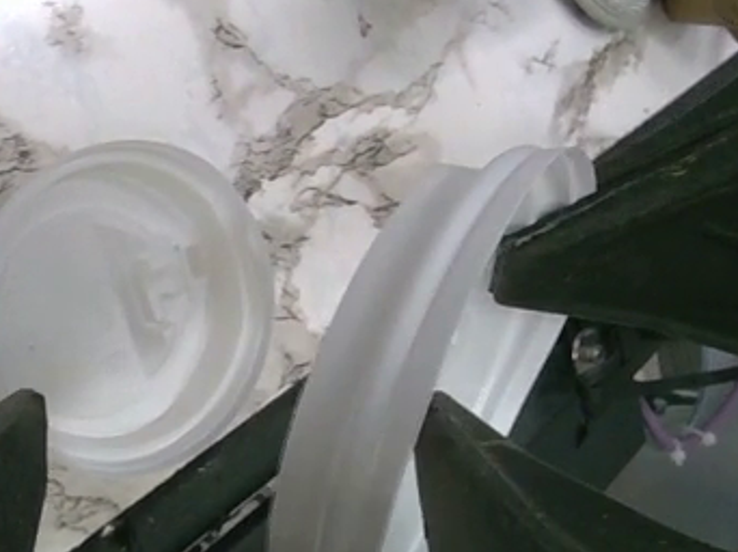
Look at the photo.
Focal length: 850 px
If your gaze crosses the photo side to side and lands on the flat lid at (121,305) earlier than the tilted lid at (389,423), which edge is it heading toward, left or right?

right

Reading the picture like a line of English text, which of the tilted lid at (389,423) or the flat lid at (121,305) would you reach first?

the flat lid

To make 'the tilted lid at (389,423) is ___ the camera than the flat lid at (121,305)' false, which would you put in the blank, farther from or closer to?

farther from

